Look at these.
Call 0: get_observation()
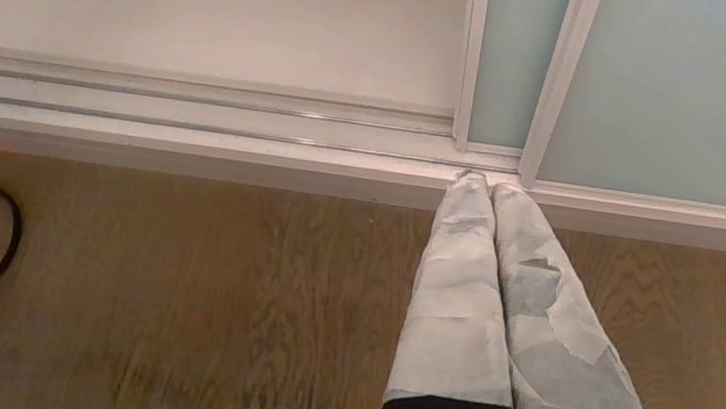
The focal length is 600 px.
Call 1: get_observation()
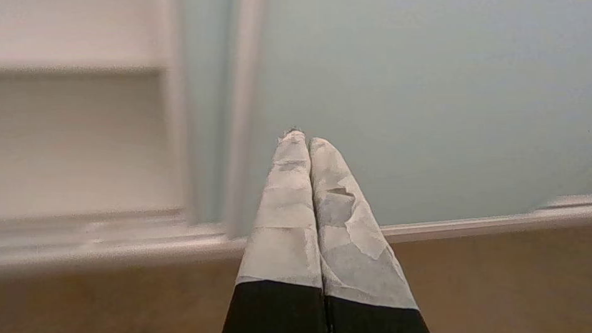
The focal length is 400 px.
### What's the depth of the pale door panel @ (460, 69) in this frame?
The depth is 23.5 inches.

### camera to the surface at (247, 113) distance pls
Estimated at 22.2 inches.

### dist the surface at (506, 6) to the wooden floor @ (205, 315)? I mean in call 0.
Around 19.8 inches, point to point.

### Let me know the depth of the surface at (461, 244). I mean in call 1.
Roughly 46.5 inches from the viewpoint.

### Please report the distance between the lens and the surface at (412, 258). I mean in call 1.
It's about 43.9 inches away.

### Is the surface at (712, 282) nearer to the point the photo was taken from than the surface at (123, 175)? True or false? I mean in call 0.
True.

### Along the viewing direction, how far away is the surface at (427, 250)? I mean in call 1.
Looks like 45.2 inches.

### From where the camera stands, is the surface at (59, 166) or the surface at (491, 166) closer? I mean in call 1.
That would be the surface at (491, 166).

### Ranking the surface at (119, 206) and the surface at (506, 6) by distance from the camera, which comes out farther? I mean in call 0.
The surface at (119, 206) sits farther back.

